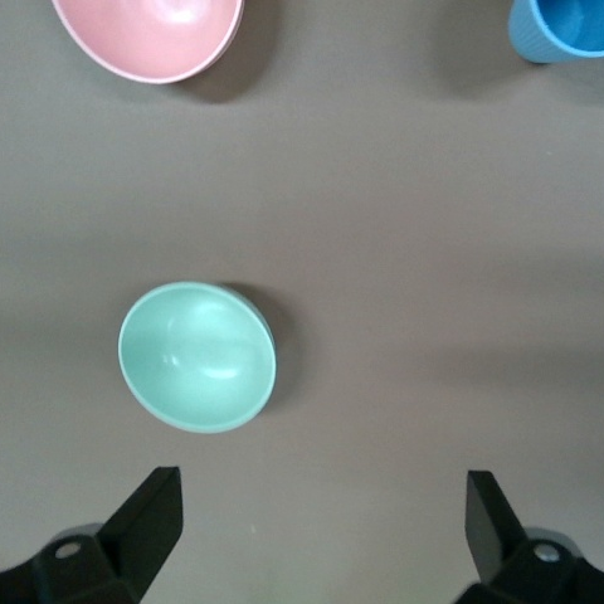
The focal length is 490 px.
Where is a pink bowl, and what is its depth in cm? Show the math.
Pixel: (150, 37)
Edge pixels: (76, 42), (230, 42)
Apparent size = 230 − 76 = 154 px
True size ≈ 11.0 cm
Depth = focal length × true size / apparent size = 490 × 11.0 / 154 = 35.0 cm
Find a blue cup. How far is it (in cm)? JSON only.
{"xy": [587, 29], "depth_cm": 35.4}
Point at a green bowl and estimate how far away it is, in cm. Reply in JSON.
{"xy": [196, 357], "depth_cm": 46.0}
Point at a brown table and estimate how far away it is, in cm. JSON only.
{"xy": [483, 252], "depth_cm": 42.4}
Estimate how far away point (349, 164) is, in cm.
40.8
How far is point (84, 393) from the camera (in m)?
0.488
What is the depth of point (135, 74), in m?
0.350
